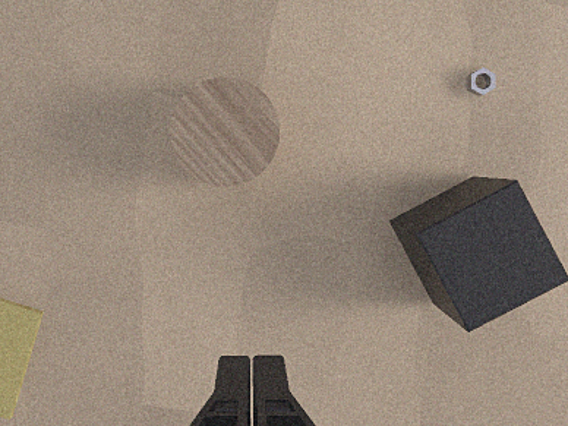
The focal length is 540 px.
Operator: From where this photo was taken, how far away is the nut seen at (486, 76)? Round it. Say it as you would aloud.
Robot: Twenty-two centimetres
Operator: What's the camera depth reading for the cube seen at (479, 251)? Round it. Say it as you would aloud.
Robot: Nineteen centimetres
Operator: Check if the surface at (466, 284) is closer to camera than the surface at (432, 343).
Robot: Yep
